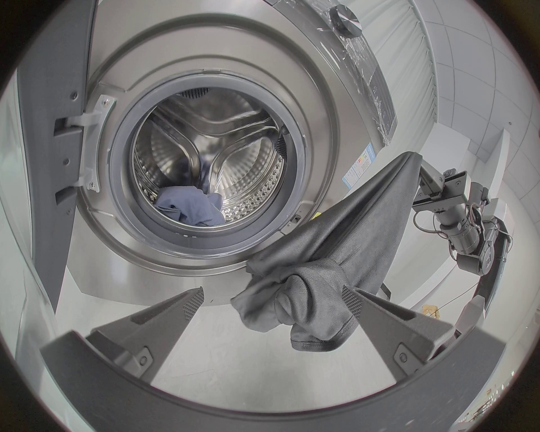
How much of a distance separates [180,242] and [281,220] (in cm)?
21.8

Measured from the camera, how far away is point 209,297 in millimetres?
421

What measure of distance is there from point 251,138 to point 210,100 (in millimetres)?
177

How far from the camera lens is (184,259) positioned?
0.27m

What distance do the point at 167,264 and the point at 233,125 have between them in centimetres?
41.9

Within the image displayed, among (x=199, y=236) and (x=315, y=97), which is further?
(x=199, y=236)

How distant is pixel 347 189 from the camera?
0.34 metres

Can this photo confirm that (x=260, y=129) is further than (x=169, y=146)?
Yes

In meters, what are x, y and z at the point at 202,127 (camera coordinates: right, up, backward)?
(-0.199, 0.261, -0.370)

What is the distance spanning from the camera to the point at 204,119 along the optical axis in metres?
0.36

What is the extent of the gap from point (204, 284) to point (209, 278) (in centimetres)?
3.4

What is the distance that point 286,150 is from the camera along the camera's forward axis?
260 millimetres

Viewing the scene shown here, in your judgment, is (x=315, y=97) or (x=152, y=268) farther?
(x=152, y=268)

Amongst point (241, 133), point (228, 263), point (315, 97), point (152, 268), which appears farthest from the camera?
point (241, 133)

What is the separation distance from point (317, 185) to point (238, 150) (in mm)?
301

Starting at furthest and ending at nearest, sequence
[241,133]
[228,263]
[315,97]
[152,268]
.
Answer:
[241,133]
[228,263]
[152,268]
[315,97]

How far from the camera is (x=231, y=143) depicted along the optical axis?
1.406 feet

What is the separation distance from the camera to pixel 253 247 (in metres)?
0.34

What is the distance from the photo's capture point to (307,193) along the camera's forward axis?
301 mm

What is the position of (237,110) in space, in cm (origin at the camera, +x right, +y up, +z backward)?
(-9.9, 32.3, -38.2)

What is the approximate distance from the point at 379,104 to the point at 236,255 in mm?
451

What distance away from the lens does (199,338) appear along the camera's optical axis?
1.176 ft

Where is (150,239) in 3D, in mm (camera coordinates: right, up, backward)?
(-214, -44, -213)
